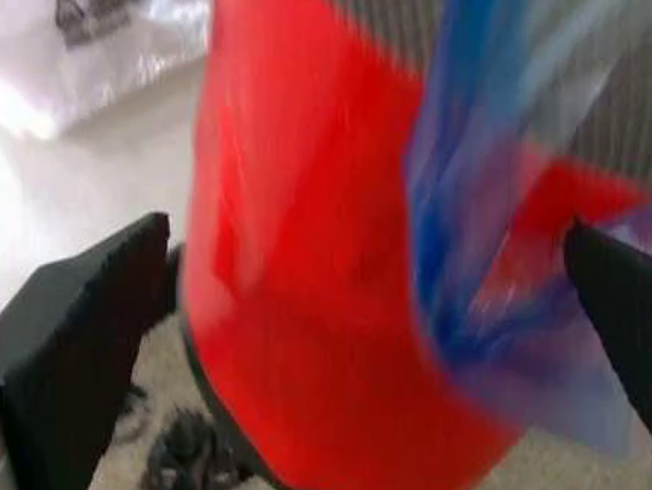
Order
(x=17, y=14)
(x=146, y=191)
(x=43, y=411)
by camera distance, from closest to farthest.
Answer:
(x=43, y=411)
(x=17, y=14)
(x=146, y=191)

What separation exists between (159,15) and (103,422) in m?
0.320

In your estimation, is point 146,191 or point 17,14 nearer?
point 17,14

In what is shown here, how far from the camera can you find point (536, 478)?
1.199 feet

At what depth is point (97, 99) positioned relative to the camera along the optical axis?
35.3cm

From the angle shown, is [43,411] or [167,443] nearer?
[43,411]

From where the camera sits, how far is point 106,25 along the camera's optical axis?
339 millimetres

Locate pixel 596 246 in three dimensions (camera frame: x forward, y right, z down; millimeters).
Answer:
(111, 61, 0)

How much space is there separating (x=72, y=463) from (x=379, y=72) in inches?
3.43

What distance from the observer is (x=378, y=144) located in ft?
0.408

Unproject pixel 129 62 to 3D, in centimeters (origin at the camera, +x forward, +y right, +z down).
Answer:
(35.8, -14.5, -10.1)

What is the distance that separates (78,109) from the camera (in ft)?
1.137

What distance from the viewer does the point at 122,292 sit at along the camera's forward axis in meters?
0.100

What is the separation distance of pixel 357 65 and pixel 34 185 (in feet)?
1.146

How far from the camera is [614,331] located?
0.105m

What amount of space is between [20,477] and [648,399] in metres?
0.112

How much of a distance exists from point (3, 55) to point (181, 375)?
24.7cm

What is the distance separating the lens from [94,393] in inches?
3.57

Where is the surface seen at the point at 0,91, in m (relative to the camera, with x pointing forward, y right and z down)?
(0.311, -0.209, -0.074)

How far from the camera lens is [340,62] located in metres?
0.118

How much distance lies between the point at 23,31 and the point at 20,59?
14 mm

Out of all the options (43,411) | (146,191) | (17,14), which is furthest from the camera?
(146,191)
